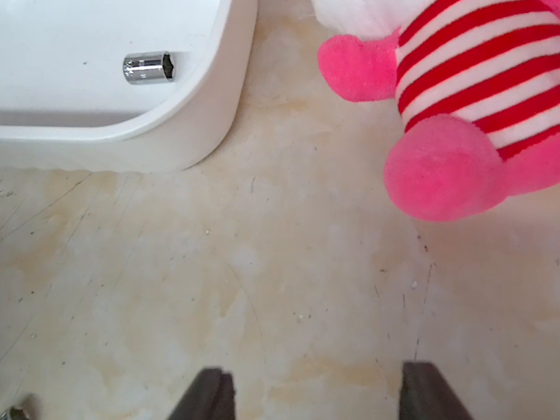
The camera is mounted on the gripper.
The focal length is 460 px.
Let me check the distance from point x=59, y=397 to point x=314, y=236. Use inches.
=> Straight line: 5.4 in.
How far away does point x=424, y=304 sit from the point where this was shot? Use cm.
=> Roughly 21.0 cm.
